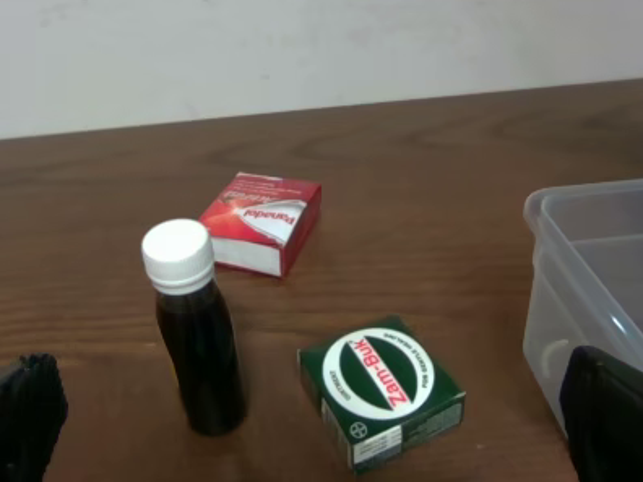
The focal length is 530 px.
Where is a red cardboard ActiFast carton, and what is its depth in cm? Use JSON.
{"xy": [257, 219], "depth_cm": 37.2}
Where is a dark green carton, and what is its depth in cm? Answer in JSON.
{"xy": [387, 398], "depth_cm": 25.0}
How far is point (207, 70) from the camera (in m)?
0.58
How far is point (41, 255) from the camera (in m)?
0.41
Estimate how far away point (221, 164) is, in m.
0.52
